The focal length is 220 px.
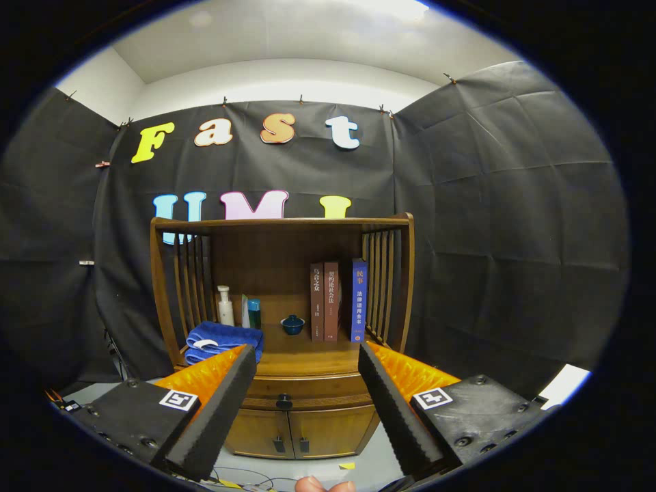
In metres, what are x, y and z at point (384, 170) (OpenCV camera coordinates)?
(0.329, -0.497, 1.194)

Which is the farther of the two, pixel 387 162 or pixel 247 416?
pixel 387 162

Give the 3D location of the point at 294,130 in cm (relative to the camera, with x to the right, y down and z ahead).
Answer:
(-17.4, -76.6, 111.7)

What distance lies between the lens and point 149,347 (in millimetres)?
909

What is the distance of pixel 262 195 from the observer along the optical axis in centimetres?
106.2

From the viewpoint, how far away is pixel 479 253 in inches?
30.44

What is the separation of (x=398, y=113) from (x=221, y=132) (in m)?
1.126

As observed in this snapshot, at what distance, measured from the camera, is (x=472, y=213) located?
2.676 feet

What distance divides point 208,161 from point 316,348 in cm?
114.6

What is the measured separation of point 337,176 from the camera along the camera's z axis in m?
1.141

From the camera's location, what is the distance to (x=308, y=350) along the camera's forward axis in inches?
21.51

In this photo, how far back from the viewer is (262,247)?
28.98 inches

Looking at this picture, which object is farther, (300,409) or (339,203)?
(339,203)

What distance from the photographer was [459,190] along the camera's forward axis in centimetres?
88.0

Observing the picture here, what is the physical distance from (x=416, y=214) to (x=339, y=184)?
0.443m

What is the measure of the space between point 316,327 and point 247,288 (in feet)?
0.974

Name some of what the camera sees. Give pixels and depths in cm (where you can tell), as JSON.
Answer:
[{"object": "countertop", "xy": [304, 348], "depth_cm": 55.4}, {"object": "small blue bowl", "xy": [292, 324], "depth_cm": 63.5}, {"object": "white bottle", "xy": [225, 305], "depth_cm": 59.7}, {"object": "wooden cabinet", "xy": [304, 424]}, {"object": "small dark knob", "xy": [283, 398], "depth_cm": 38.0}, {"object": "teal bottle", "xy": [254, 313], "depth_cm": 60.7}]

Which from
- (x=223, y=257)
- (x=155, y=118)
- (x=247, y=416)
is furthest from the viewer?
(x=155, y=118)
